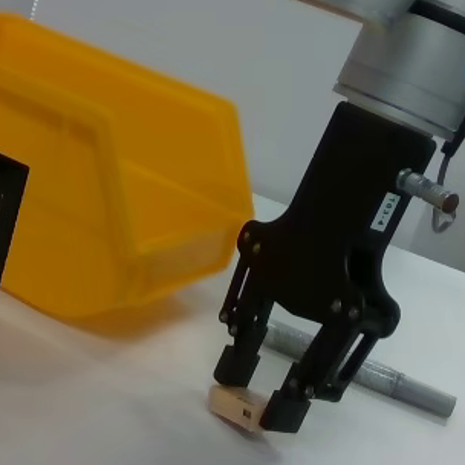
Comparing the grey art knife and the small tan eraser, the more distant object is the grey art knife.
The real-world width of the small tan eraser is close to 1.7 cm.
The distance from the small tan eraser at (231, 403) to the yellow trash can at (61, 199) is 13.1 cm.
